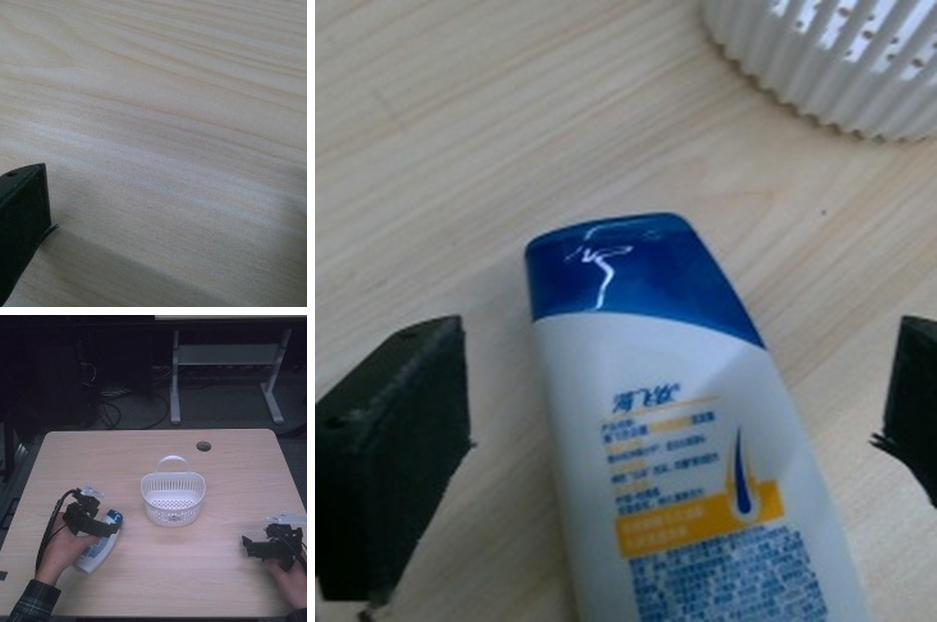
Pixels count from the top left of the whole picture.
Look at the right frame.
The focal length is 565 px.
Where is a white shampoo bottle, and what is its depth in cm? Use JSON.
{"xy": [689, 496], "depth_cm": 11.1}
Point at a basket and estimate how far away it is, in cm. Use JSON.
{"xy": [919, 63], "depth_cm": 14.6}
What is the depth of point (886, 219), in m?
0.17
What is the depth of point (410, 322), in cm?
15.4
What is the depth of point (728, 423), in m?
0.12
